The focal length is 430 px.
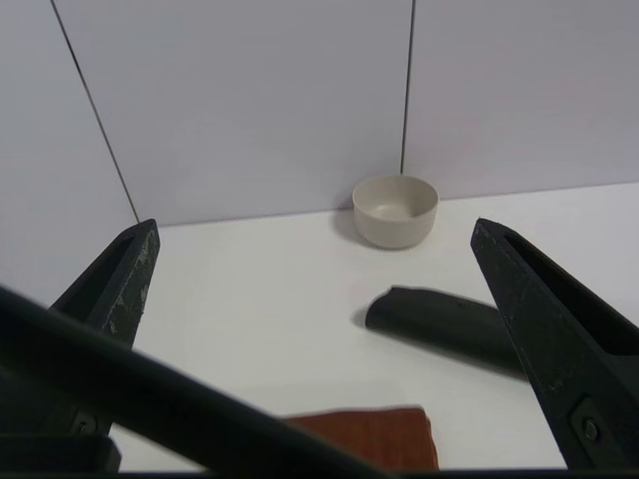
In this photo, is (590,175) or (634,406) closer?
(634,406)

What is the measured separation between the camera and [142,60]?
1.611 feet

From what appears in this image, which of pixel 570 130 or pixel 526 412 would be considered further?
pixel 570 130

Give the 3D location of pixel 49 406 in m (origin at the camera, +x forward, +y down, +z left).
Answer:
(0.062, 0.026, 0.041)

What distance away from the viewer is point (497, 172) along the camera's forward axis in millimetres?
636

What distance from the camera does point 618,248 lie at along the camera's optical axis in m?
0.556

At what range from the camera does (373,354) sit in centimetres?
45.7

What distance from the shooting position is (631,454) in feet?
0.234

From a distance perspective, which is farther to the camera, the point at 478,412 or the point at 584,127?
the point at 584,127

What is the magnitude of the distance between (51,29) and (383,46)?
14.92 inches

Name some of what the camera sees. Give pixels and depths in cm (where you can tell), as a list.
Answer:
- blurred black cable (74, 372)
- towel (382, 435): 34.9 cm

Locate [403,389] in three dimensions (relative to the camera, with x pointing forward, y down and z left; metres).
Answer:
(0.426, 0.145, -0.080)

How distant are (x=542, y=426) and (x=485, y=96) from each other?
0.383 metres

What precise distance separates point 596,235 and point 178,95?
0.555m

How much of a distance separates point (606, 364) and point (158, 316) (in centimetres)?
50.4

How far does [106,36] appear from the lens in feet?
1.540

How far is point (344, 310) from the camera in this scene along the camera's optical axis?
0.504 metres

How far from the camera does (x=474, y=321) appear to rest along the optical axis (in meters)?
0.442
